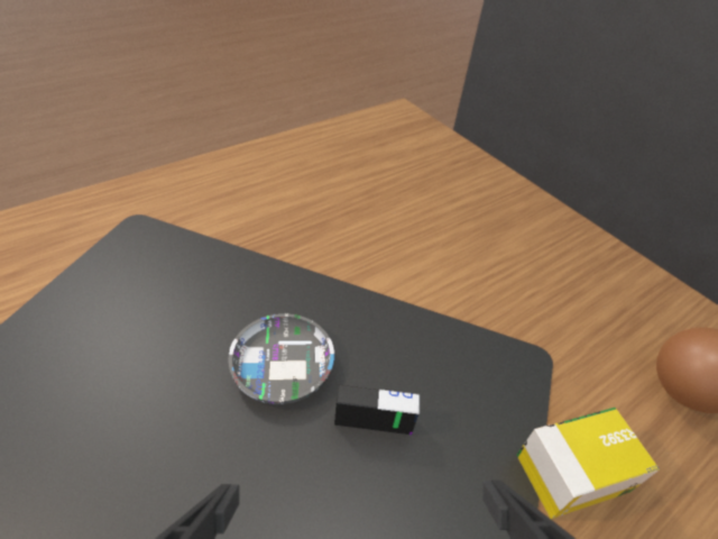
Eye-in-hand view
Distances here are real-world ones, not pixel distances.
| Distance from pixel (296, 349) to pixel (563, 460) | 0.212 m |
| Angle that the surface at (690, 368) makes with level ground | 62 deg |
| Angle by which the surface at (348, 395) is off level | 0 deg |
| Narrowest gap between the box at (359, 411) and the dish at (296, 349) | 0.016 m |
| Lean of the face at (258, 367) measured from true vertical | 90 deg |
